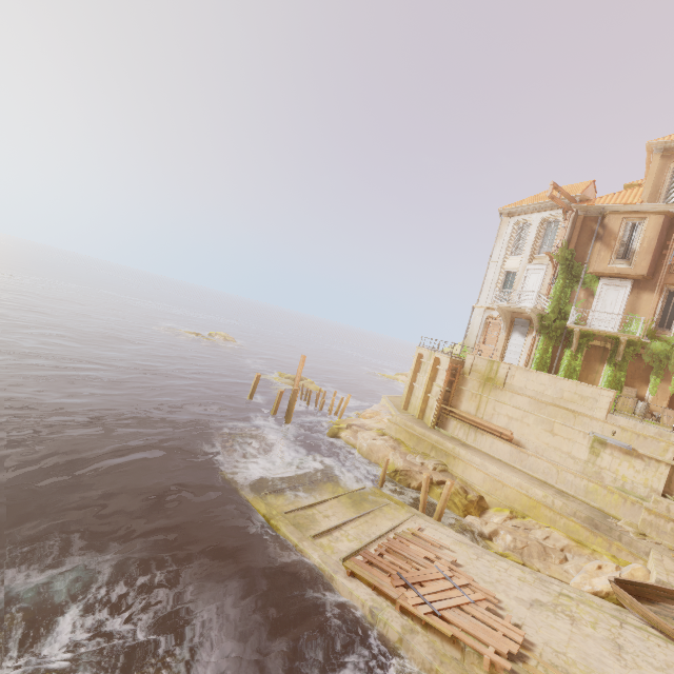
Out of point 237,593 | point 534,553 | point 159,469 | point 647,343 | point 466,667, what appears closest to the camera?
point 466,667

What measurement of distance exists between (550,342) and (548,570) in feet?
47.6

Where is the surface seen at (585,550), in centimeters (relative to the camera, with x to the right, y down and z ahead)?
(1061, 913, 1442)

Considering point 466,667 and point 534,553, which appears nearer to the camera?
point 466,667

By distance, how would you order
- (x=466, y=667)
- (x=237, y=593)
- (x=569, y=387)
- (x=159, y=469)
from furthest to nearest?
(x=569, y=387)
(x=159, y=469)
(x=237, y=593)
(x=466, y=667)

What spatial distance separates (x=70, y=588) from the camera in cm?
941

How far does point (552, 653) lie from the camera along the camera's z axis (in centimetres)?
920

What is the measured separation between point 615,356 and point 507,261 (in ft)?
34.4

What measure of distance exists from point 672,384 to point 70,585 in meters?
28.4

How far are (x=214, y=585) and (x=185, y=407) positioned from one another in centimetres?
1671

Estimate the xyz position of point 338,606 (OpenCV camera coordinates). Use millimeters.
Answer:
(51, 8683, 10875)

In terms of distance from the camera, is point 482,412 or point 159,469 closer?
point 159,469

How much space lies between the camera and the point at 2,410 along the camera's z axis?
1812 cm

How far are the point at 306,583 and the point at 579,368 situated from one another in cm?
2092

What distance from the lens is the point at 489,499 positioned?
1828 cm

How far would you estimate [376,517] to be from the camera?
1547 centimetres

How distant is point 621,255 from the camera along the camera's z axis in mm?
21422

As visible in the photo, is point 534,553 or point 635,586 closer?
point 635,586

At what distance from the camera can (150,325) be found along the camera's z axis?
5812 centimetres

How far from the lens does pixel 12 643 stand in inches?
296

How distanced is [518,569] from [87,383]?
2867 cm

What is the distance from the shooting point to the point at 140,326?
5462 centimetres

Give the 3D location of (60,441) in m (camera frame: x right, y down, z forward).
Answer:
(-13.65, 5.17, 16.64)
